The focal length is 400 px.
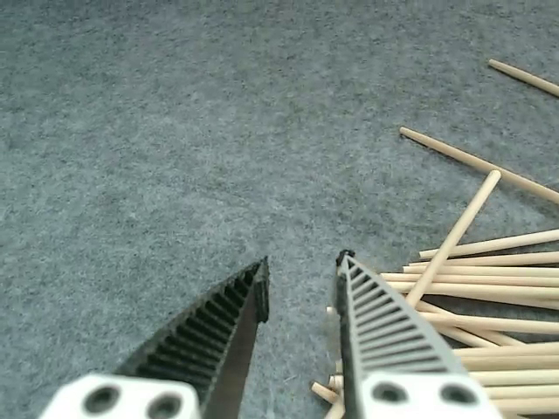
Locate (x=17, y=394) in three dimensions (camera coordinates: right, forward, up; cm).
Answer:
(-11.6, 18.0, -8.7)

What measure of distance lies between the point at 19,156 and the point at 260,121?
0.16m

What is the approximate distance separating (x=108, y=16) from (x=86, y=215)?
0.655 ft

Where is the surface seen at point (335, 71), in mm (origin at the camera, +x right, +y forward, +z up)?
(46, 288, 96)

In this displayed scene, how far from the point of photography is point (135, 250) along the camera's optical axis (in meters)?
0.22

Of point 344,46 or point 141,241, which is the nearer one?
point 141,241

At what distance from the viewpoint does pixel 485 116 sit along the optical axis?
10.32 inches

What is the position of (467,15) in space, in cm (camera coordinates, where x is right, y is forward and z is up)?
(15.8, 32.1, 15.2)

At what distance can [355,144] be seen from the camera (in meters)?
0.25

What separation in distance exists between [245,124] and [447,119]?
132mm

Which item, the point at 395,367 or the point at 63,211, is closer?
the point at 395,367

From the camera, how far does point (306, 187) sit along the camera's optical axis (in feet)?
0.79

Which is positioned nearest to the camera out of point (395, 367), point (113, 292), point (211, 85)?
point (395, 367)

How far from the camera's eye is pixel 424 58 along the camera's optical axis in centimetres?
29.2

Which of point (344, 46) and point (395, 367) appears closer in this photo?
point (395, 367)

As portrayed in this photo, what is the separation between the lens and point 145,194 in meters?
0.23

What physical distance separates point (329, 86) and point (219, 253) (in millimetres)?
144

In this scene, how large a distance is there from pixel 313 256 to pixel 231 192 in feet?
0.20

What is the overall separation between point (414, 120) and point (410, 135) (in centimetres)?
1.8

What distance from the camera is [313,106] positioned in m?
0.27

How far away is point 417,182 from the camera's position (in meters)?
0.24

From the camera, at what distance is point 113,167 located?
0.809 feet

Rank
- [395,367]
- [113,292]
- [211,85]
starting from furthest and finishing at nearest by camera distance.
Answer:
[211,85]
[113,292]
[395,367]
